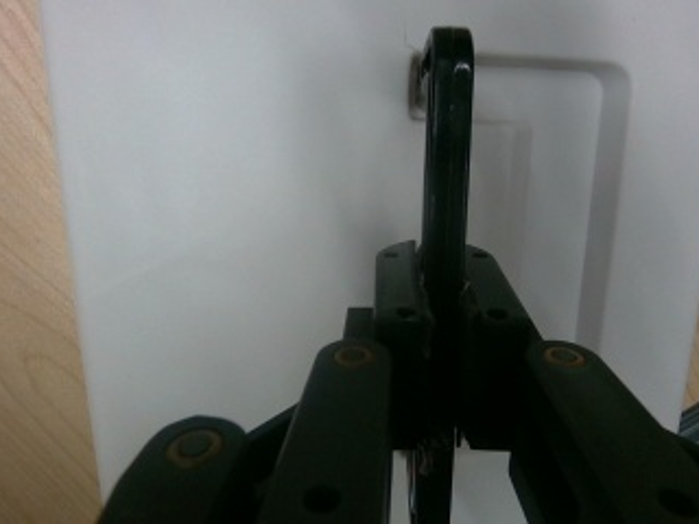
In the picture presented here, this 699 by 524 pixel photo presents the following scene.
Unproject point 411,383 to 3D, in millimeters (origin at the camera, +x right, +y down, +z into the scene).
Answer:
(11, 20, 79)

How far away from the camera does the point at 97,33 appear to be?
107 mm

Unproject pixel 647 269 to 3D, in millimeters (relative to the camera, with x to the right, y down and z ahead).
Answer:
(89, 2, 135)

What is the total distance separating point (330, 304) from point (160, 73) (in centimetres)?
8.1

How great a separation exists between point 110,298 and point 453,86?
118 millimetres

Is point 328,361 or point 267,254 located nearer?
point 328,361

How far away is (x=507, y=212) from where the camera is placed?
0.449 ft

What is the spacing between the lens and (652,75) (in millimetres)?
120

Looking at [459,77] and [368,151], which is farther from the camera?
[368,151]

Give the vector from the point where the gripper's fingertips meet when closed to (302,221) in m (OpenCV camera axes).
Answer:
(-0.031, -0.019, 0.036)

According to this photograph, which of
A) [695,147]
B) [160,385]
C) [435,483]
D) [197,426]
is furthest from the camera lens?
[160,385]

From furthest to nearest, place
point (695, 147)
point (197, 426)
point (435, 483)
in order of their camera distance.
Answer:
point (695, 147) > point (435, 483) > point (197, 426)

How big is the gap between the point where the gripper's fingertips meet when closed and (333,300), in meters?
0.049

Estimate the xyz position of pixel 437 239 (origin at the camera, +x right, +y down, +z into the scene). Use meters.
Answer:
(0.016, -0.004, 0.084)

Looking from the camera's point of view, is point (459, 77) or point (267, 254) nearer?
point (459, 77)

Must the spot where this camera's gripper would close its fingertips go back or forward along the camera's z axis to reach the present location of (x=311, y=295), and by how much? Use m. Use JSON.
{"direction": "forward", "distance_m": 0.042}

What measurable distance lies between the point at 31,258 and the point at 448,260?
0.408 ft

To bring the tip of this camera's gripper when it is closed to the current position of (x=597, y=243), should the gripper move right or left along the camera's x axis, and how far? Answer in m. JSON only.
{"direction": "right", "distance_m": 0.056}

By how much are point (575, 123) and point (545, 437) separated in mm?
96

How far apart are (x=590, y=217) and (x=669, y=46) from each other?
49 millimetres

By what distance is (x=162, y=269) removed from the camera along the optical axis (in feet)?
0.477

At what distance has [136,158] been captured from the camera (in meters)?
0.124

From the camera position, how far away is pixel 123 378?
6.04 inches

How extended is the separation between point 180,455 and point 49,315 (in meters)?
0.111

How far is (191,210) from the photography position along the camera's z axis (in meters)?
0.137

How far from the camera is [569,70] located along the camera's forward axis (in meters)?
0.121

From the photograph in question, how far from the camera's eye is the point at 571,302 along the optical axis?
0.144 metres
